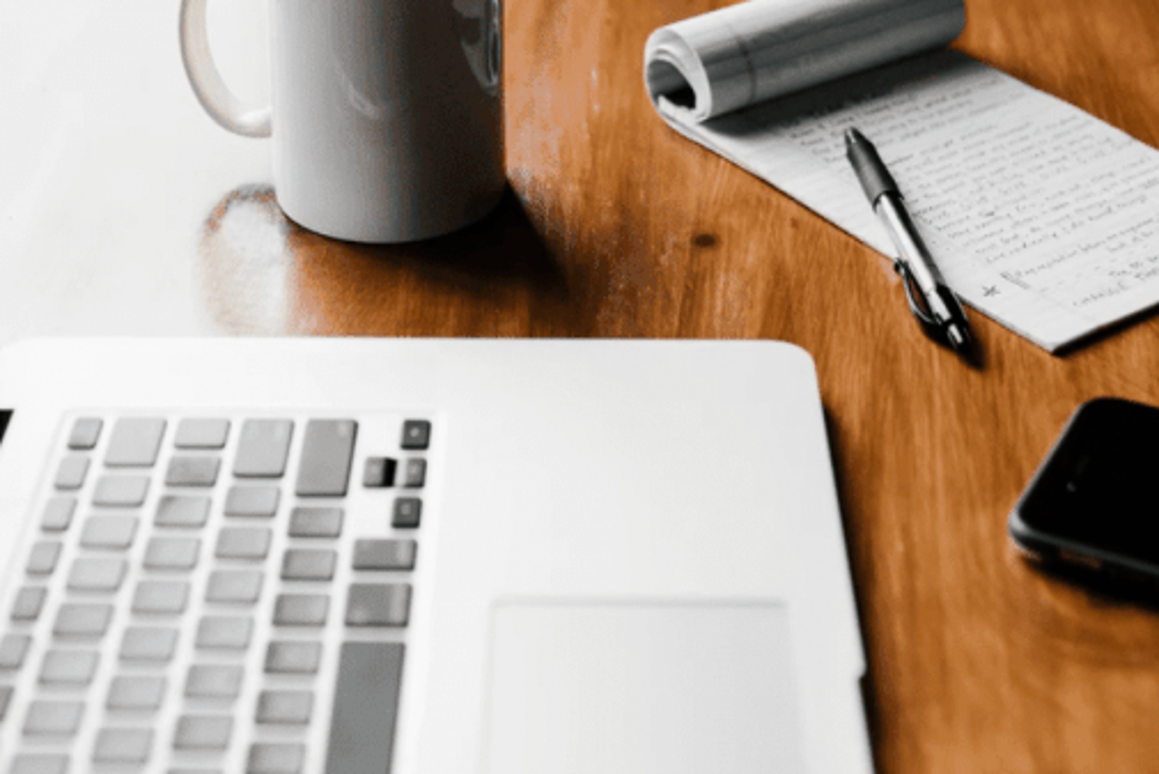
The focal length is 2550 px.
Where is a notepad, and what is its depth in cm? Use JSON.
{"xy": [955, 152], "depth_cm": 73.8}
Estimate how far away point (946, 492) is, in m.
0.598
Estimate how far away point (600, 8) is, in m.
0.830
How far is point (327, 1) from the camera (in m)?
0.649
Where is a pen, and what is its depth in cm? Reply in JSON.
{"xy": [909, 251], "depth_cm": 67.5}
